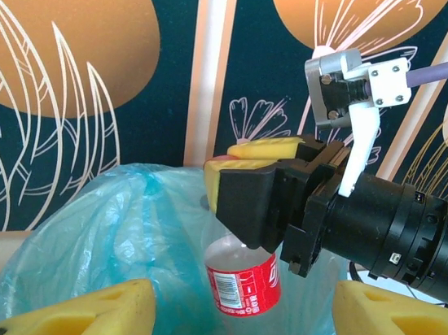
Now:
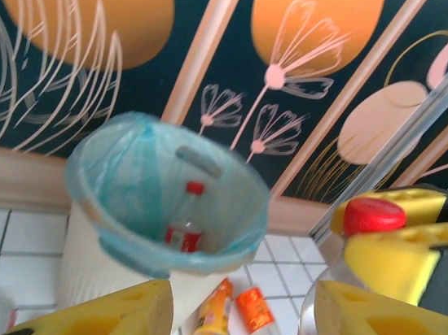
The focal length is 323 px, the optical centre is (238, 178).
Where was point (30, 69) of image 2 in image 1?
[8, 136]
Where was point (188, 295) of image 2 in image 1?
out of view
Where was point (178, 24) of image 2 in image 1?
[167, 28]
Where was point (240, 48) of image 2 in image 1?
[264, 36]
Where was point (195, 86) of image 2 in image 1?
[216, 105]
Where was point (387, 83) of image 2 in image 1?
out of view
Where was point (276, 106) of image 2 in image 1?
hidden
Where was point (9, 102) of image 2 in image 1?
[1, 178]
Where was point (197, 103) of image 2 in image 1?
[225, 127]
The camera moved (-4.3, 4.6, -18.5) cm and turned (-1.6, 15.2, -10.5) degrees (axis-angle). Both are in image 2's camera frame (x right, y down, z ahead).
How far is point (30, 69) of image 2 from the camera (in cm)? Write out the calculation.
In image 1: (8, 136)
Lens distortion: small
Without the rotation = (8, 136) rotated by (1.6, -15.2, 10.5) degrees = (-140, 51)
Shift in x = -140 - 30 = -170 px
Pixels from centre = -140 - 238 = -378 px
Depth = (focal length * move right - pixels from centre * move ahead) / shift = (323 * (-4.3) - (-378) * (-18.5)) / (-170) = (-1388.9 - 6993) / (-170) = -8381.9 / (-170) = 49.3 cm
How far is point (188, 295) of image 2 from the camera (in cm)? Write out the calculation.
In image 1: out of view, so can't triangulate
Depth ≈ 40.1 cm
